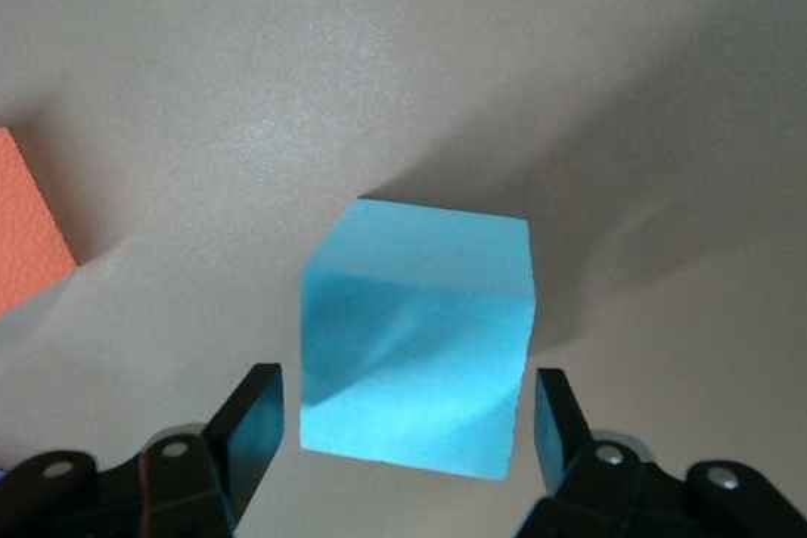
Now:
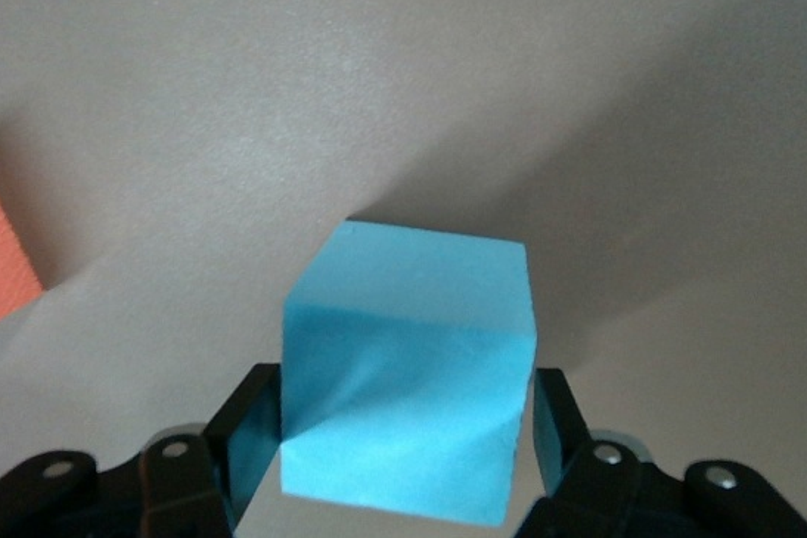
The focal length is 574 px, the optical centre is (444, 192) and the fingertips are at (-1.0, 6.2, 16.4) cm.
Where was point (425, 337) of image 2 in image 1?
[432, 302]
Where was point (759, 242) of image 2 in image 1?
[756, 219]
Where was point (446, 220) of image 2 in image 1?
[455, 198]
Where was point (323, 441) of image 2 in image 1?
[339, 398]
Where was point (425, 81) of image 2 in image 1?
[437, 66]
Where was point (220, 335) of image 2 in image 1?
[243, 308]
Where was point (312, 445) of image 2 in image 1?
[328, 403]
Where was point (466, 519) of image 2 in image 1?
[472, 472]
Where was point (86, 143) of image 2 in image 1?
[117, 126]
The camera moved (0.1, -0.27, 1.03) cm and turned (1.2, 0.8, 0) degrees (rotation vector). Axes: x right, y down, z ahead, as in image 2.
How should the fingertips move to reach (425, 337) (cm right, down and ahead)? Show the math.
In image 1: (432, 302)
Lens distortion: small
With the camera's turn undone = (432, 302) rotated by (-1.2, -0.8, 0) degrees = (424, 315)
Parallax in y = 315 - 337 = -22 px
Pixels from centre = 315 - 192 = 123 px
Depth = (focal length × move down - pixels from centre × move ahead) / parallax = (574 × (-0.27) - 123 × 1.03) / (-22) = (-154.98 - 126.69) / (-22) = -281.67 / (-22) = 12.8 cm
Right of the camera = (x - centre x) × depth / focal length = (425 - 444) × 12.8 / 574 = -0.4 cm
Down from the camera = (y - centre y) × depth / focal length = (337 - 192) × 12.8 / 574 = 3.2 cm
Offset = (right, down, depth) - fingertips = (-0.4, 3.2, 12.8) - (-1.0, 6.2, 16.4) = (0.6, -3.0, -3.6) cm
Would the fingertips close on that exact spot? no
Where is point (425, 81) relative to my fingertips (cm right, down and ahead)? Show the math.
In image 1: (437, 66)
Lens distortion: small
With the camera's turn undone = (437, 66) rotated by (-1.2, -0.8, 0) degrees = (429, 79)
Parallax in x = 429 - 425 = 4 px, too small to triangulate
Depth by eye ≈ 17.6 cm
Right of the camera = (x - centre x) × depth / focal length = (425 - 444) × 17.6 / 574 = -0.6 cm
Down from the camera = (y - centre y) × depth / focal length = (81 - 192) × 17.6 / 574 = -3.4 cm
Offset = (right, down, depth) - fingertips = (-0.6, -3.4, 17.6) - (-1.0, 6.2, 16.4) = (0.4, -9.6, 1.2) cm
Would the fingertips close on that exact spot? no
